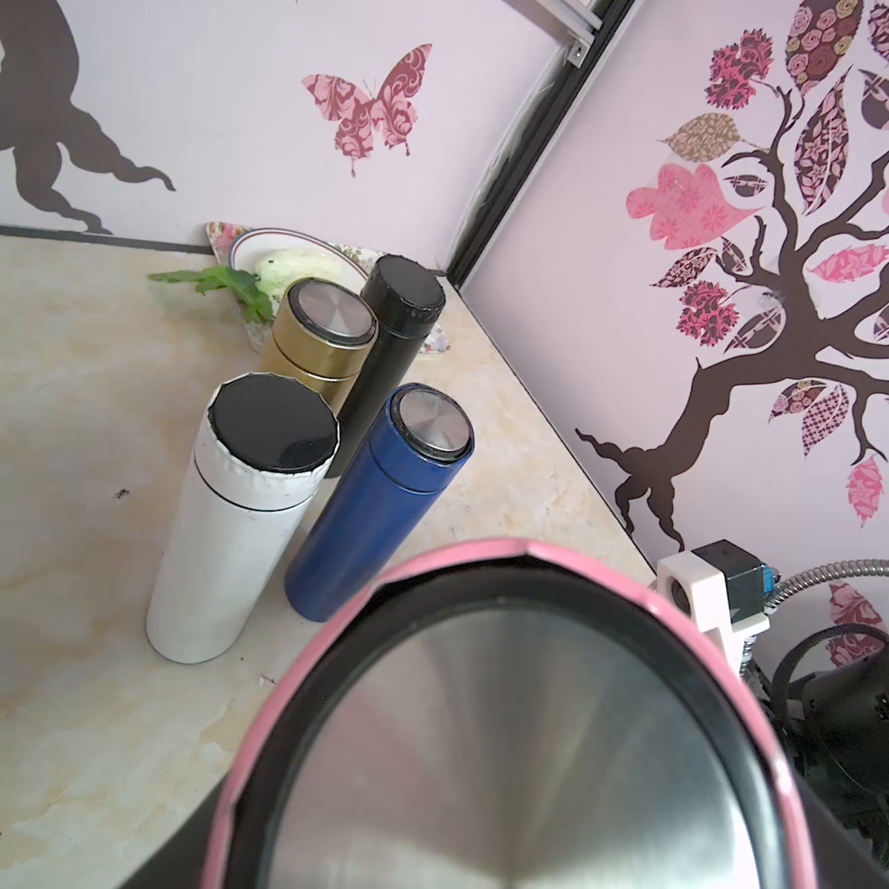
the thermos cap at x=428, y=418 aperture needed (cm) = 5.6
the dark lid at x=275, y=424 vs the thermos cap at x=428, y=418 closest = dark lid
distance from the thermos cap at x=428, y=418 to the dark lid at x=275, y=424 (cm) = 9.6
